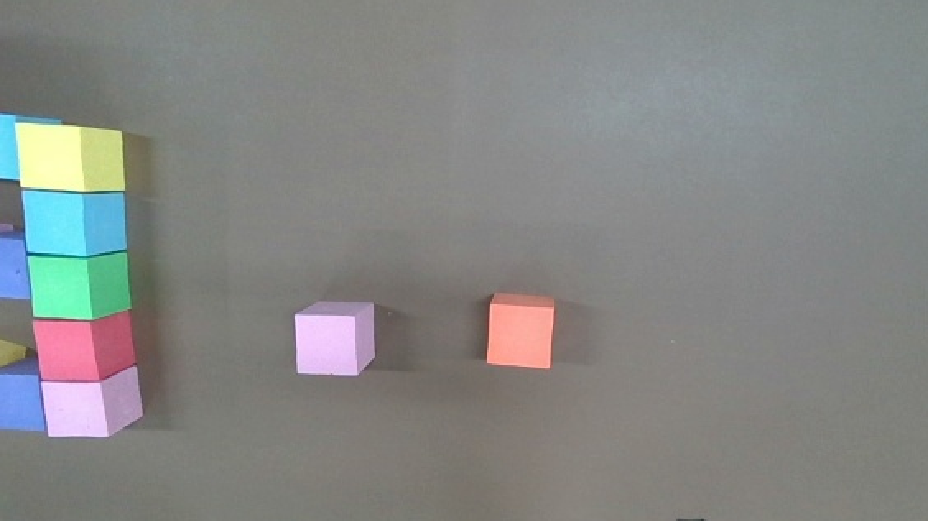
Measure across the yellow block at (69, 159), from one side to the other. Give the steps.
True size ≈ 5.8 cm
Opposite edges: (68, 189), (72, 127)
Apparent size = √((72 - 68)² + (189 - 127)²) = 62 px
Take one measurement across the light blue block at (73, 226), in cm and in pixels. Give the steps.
True size ≈ 6.0 cm
Opposite edges: (73, 255), (75, 193)
Apparent size = √((75 - 73)² + (255 - 193)²) = 62 px
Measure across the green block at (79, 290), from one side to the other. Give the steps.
True size ≈ 6.0 cm
Opposite edges: (78, 258), (80, 319)
Apparent size = √((80 - 78)² + (319 - 258)²) = 61 px
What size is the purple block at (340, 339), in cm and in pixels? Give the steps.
True size ≈ 7.5 cm
Opposite edges: (296, 339), (374, 339)
Apparent size = 374 - 296 = 78 px
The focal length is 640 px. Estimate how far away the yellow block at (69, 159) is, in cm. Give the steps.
Distance = focal length · true size / apparent size = 640 · 5.8 / 62 = 59.9 cm
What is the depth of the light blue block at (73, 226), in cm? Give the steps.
Distance = focal length · true size / apparent size = 640 · 6.0 / 62 = 61.9 cm
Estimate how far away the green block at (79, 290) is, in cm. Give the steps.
Distance = focal length · true size / apparent size = 640 · 6.0 / 61 = 63.0 cm
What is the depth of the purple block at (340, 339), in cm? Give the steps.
Distance = focal length · true size / apparent size = 640 · 7.5 / 78 = 61.5 cm
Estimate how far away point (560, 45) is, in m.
0.61
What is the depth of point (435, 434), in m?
0.70
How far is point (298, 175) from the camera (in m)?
0.65
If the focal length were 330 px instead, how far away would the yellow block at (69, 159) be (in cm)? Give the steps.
Distance = focal length · true size / apparent size = 330 · 5.8 / 62 = 30.9 cm
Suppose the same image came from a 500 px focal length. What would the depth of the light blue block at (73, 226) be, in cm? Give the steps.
Distance = focal length · true size / apparent size = 500 · 6.0 / 62 = 48.4 cm
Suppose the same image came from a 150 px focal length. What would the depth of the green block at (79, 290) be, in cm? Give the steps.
Distance = focal length · true size / apparent size = 150 · 6.0 / 61 = 14.8 cm
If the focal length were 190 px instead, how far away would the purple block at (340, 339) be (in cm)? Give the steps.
Distance = focal length · true size / apparent size = 190 · 7.5 / 78 = 18.3 cm
